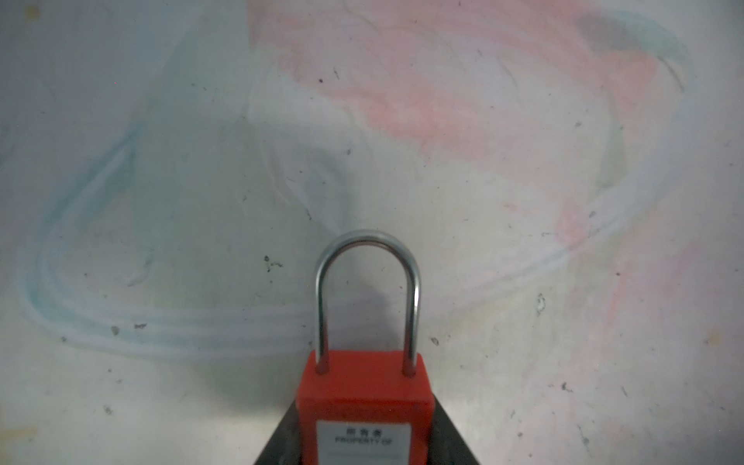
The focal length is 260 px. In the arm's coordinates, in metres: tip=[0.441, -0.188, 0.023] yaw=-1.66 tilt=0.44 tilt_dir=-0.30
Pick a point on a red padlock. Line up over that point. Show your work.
Red padlock: at (365, 402)
Where the gripper would land: (359, 405)
Offset right in the picture ≈ 0.000 m
Offset up in the picture ≈ 0.012 m
Picture right, in the arm's axes = (cos(yaw), sin(yaw)) = (cos(-1.66), sin(-1.66)) = (-0.089, -0.996)
Picture up, in the arm's axes = (-sin(yaw), cos(yaw)) = (0.996, -0.089)
Move = offset right * picture right + offset up * picture up = 0.000 * (-0.089, -0.996) + 0.012 * (0.996, -0.089) = (0.012, -0.001) m
Target = tip + move = (0.441, -0.188) + (0.012, -0.001) = (0.453, -0.189) m
Length of the move = sqrt(0.012^2 + (-0.001)^2) = 0.012 m
Lined up before the move (within 0.02 m)? 0.012 < 0.02, so yes
